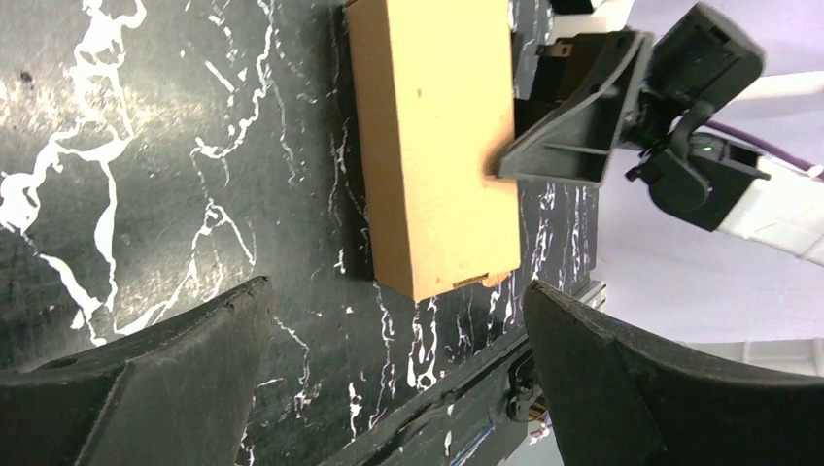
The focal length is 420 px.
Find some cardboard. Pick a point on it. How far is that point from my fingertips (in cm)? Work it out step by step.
Where the fingertips would meet: at (397, 287), depth ≈ 14.9 cm
Cardboard: at (430, 44), depth ≈ 23.6 cm
Forward = object depth - fingertip depth = 23.6 - 14.9 = 8.7 cm
Right of the fingertips ≈ 1.7 cm
Down from the fingertips ≈ -12.7 cm
Straight-line distance = √(forward² + right² + down²) = √(8.7² + 1.7² + (-12.7)²) = 15.5 cm
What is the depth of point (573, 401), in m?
0.107
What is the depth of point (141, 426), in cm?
7.5
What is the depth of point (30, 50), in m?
0.149
